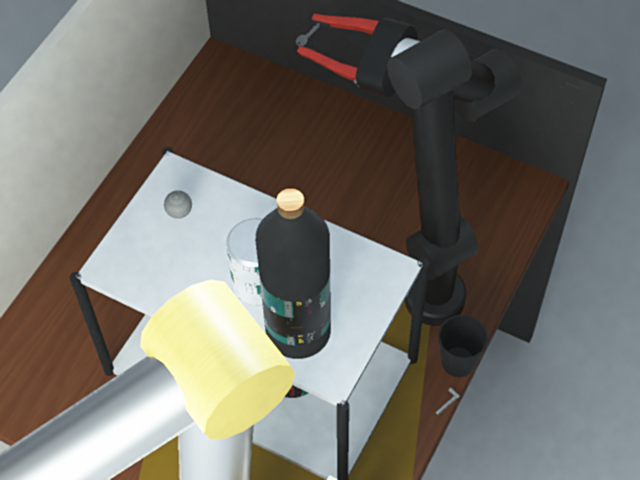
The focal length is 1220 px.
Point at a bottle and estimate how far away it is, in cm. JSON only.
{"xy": [295, 277], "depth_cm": 143.1}
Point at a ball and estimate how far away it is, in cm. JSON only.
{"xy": [177, 204], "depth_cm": 170.0}
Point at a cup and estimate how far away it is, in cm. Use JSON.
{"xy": [461, 344], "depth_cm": 193.7}
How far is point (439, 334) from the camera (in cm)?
186.5
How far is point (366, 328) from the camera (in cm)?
163.5
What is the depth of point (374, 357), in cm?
192.8
